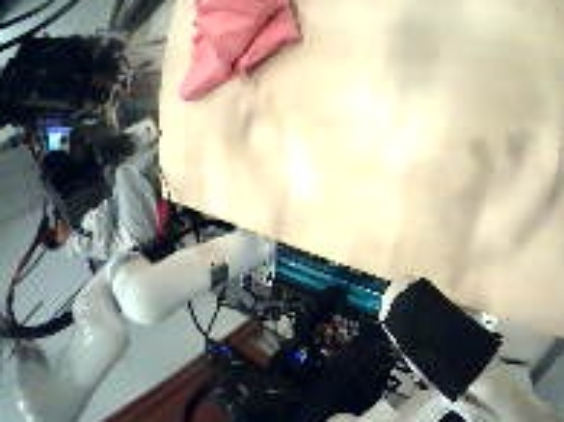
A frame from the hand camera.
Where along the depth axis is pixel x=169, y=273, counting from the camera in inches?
The picture puts pixel x=169, y=273 at a depth of 13.7 inches.
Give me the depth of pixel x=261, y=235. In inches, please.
Pixel x=261, y=235 lies at roughly 19.4 inches from the camera.
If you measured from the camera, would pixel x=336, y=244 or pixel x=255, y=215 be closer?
Of pixel x=336, y=244 and pixel x=255, y=215, the lower depth value goes to pixel x=336, y=244.
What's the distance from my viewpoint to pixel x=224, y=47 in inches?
Pixel x=224, y=47 has a depth from the camera of 12.8 inches.
